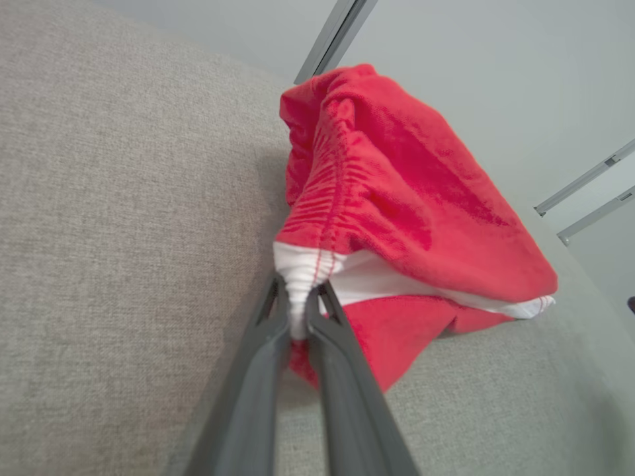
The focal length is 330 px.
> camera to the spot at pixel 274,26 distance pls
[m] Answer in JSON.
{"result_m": 0.528}
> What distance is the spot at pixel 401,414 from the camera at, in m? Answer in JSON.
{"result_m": 0.160}
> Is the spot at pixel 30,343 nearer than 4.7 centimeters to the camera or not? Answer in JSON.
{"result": false}
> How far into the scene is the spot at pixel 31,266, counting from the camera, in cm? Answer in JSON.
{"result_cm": 10.7}
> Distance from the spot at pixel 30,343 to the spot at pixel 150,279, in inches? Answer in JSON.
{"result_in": 1.7}
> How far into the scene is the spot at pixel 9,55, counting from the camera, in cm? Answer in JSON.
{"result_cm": 15.3}
